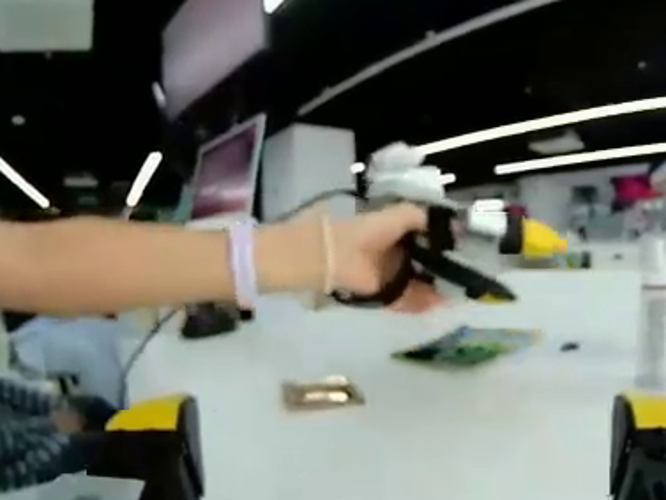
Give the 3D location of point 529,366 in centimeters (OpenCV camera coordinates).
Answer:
(18.2, 11.4, 30.9)

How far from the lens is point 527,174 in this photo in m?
4.788

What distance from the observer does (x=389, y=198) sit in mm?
332

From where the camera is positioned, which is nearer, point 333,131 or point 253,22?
point 253,22

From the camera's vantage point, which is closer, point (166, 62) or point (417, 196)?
point (417, 196)

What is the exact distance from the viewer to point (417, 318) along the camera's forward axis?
1.921ft

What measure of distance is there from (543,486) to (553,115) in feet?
16.452

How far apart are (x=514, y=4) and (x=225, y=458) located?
3120 mm

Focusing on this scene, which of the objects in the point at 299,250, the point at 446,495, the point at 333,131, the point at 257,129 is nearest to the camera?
the point at 446,495

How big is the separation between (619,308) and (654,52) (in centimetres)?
376.6

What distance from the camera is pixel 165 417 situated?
96 mm

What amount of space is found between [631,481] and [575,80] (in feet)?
14.799

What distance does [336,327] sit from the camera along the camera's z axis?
1.913 ft

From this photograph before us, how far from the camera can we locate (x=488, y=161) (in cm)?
504.8

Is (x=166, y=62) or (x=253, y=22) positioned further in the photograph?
(x=166, y=62)

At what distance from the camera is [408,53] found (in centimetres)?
308.8

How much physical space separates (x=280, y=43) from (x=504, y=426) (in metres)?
3.775

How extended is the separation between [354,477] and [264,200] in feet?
16.386

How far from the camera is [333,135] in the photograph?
15.426 feet

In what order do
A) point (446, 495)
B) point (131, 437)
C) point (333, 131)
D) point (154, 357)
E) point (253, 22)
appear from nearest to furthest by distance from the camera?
point (131, 437) → point (446, 495) → point (154, 357) → point (253, 22) → point (333, 131)

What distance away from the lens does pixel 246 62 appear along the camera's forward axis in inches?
28.47

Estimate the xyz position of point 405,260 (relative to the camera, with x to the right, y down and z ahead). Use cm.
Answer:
(6.1, 0.9, 31.2)

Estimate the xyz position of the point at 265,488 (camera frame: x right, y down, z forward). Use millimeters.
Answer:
(-44, 132, 178)
